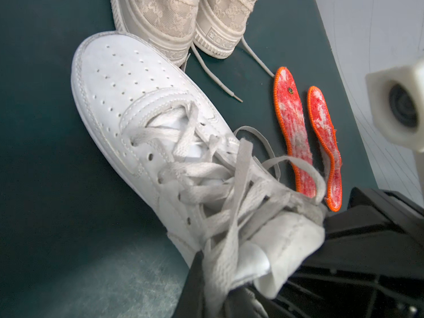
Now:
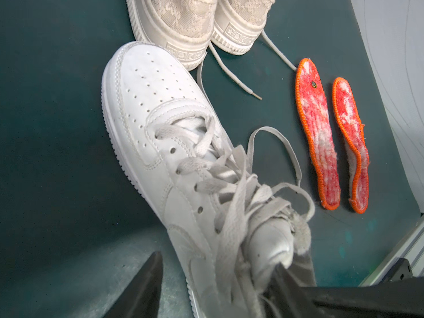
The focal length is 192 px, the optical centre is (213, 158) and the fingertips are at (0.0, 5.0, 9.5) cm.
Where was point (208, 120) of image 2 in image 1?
[189, 108]
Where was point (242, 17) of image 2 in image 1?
[223, 22]
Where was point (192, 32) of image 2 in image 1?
[174, 31]
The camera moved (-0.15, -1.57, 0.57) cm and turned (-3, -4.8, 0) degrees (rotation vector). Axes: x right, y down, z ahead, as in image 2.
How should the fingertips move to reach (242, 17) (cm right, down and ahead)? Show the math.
Match in image 1: (223, 22)
Lens distortion: small, but non-square pixels can throw off triangulation
Estimated depth ~ 20.9 cm
Right of the camera ~ 3.1 cm
Down from the camera ~ -14.4 cm
From the fingertips = (right, down, depth) - fingertips = (3.1, -14.4, 20.9) - (0.0, 5.0, 9.5) = (3.1, -19.4, 11.4) cm
Between the fingers? no
